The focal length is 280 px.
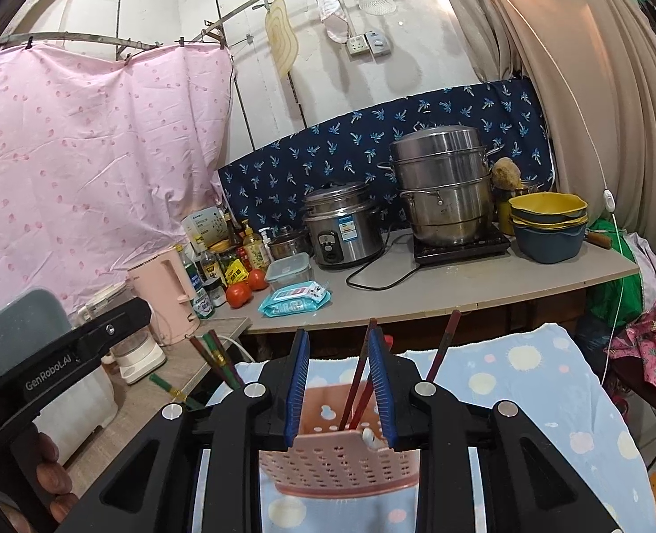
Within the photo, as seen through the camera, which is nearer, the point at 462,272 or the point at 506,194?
the point at 462,272

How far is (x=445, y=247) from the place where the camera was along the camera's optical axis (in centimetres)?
72.5

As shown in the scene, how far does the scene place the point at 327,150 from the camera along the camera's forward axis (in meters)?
1.052

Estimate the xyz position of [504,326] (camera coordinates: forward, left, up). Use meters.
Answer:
(0.639, -0.486, -0.166)

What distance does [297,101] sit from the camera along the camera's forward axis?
110.1 centimetres

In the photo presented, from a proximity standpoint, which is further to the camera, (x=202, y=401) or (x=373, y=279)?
(x=373, y=279)

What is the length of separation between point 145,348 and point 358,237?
2.340ft

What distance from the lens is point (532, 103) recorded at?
0.690 m

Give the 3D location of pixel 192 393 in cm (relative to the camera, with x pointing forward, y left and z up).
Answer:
(48.7, 28.7, -26.5)

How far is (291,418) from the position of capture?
0.072m

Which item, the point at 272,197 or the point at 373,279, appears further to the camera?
the point at 272,197

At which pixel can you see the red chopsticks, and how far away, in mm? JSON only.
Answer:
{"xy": [358, 387], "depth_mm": 261}

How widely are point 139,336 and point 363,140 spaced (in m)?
1.011

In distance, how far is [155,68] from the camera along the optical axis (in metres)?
0.776

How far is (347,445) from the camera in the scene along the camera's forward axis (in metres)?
0.208

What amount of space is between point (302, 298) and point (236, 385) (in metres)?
0.448

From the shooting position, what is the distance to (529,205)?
634mm

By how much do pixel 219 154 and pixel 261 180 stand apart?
297mm
